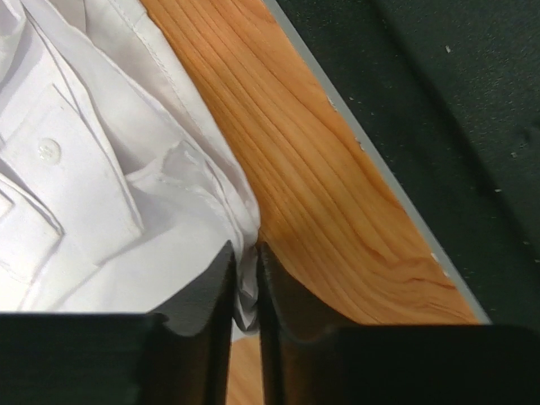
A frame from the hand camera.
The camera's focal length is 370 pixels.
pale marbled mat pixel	no pale marbled mat in this image
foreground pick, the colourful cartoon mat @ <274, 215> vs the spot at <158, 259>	not in view
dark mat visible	yep
